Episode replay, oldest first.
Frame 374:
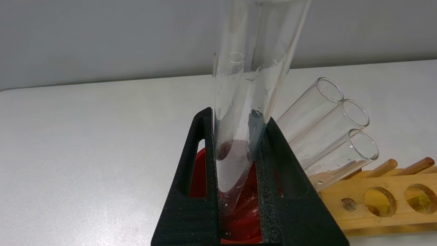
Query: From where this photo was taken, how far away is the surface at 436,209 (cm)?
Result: approximately 19.0 centimetres
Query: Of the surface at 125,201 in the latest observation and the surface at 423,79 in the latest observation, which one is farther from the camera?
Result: the surface at 423,79 in the latest observation
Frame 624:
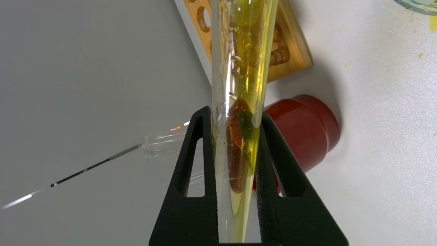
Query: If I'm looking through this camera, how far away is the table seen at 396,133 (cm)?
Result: approximately 22.3 centimetres
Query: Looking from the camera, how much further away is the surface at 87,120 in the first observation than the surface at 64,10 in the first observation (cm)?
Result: approximately 6.8 centimetres
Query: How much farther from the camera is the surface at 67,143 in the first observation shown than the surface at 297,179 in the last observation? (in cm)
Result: 23.4 centimetres
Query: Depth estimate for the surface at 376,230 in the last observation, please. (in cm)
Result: approximately 28.3 centimetres
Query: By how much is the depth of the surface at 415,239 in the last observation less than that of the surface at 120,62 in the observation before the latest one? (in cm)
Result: 9.3 centimetres
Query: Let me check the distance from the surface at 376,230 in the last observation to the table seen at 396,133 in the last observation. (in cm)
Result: approximately 12.4 centimetres
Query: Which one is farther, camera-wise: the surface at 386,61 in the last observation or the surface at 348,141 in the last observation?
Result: the surface at 348,141 in the last observation
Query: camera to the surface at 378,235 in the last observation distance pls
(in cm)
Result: approximately 28.3 centimetres
